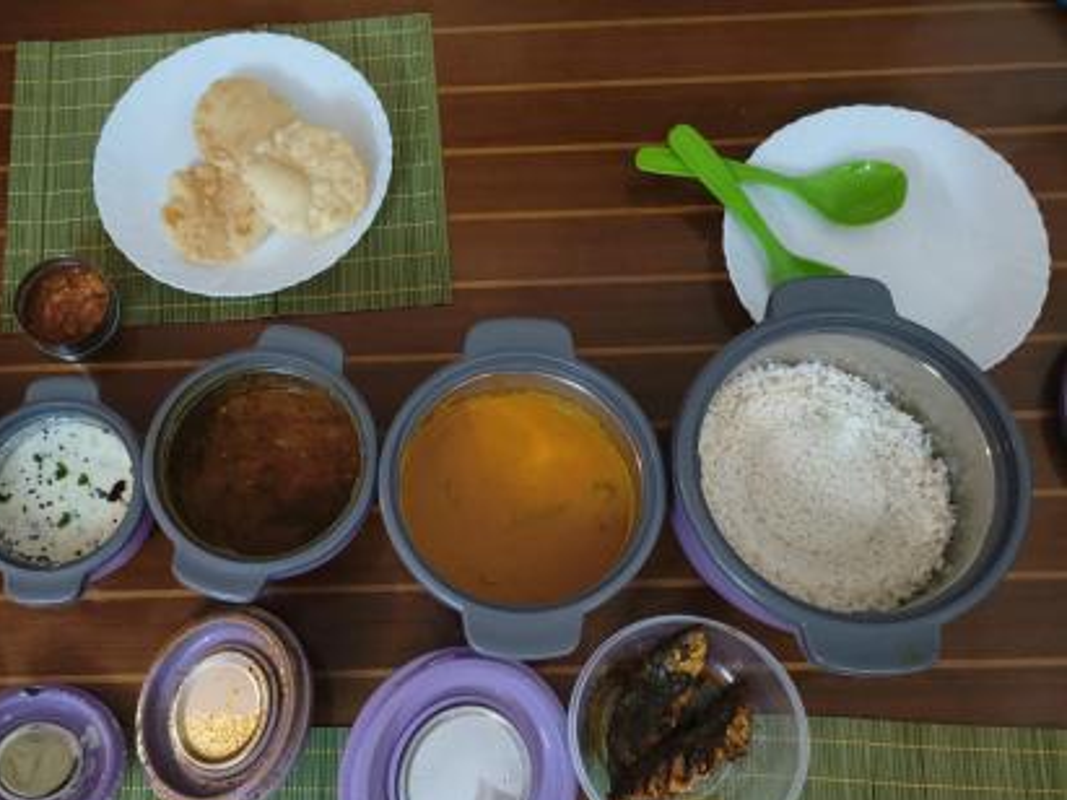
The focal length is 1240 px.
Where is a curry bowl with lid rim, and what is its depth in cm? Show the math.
Position in the image: (572, 388)
Endpoints: (523, 320), (533, 658)
Apparent size = √((533 - 523)² + (658 - 320)²) = 338 px
Actual size ≈ 24.3 cm
Depth = focal length · actual size / apparent size = 1240 · 24.3 / 338 = 89.1 cm
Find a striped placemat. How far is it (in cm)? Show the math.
Position in the image: (105, 76)
Endpoints: (11, 164), (442, 185)
Apparent size = √((442 - 11)² + (185 - 164)²) = 432 px
Actual size ≈ 39.3 cm
Depth = focal length · actual size / apparent size = 1240 · 39.3 / 432 = 112.8 cm
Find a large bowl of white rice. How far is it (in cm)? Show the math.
Position in the image: (850, 476)
Endpoints: (772, 300), (928, 663)
Apparent size = √((928 - 772)² + (663 - 300)²) = 395 px
Actual size ≈ 28.8 cm
Depth = focal length · actual size / apparent size = 1240 · 28.8 / 395 = 90.4 cm
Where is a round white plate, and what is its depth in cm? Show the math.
Position in the image: (920, 245)
Endpoints: (751, 159), (1047, 281)
Apparent size = √((1047 - 751)² + (281 - 159)²) = 320 px
Actual size ≈ 26.4 cm
Depth = focal length · actual size / apparent size = 1240 · 26.4 / 320 = 102.3 cm
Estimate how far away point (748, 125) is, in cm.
109.7
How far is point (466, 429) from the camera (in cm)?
92.0
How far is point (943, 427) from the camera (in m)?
0.905
